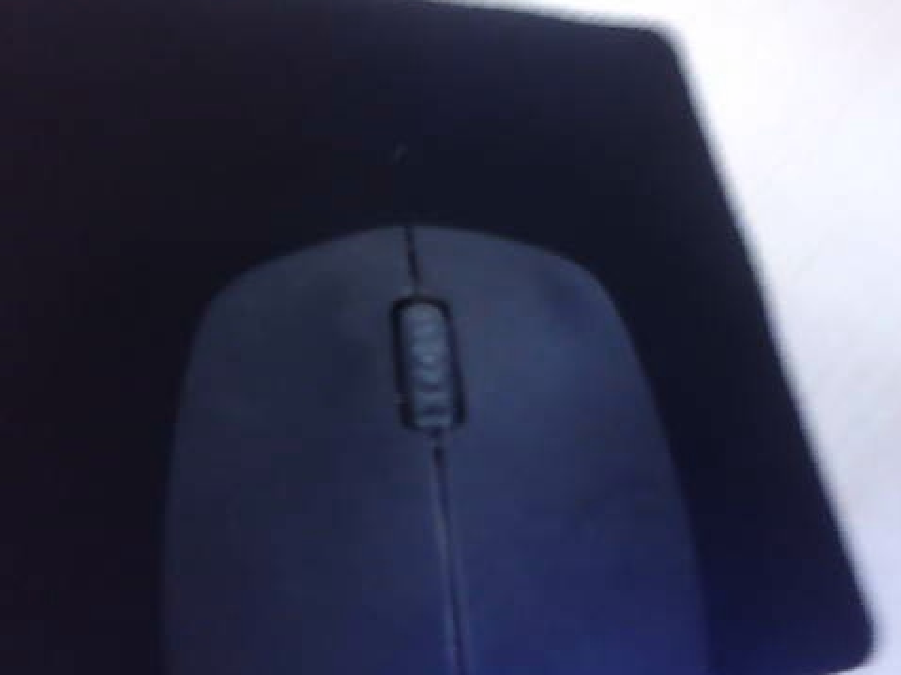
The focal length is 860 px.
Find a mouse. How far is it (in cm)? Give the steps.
Position in the image: (431, 588)
Endpoints: (167, 512), (685, 512)
Apparent span = 685 − 167 = 518 px
True span ≈ 5.9 cm
Depth = focal length × true span ÷ apparent span = 860 × 5.9 ÷ 518 = 9.8 cm
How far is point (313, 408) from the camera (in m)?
0.099
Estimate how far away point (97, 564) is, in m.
0.140
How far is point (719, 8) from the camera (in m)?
0.270
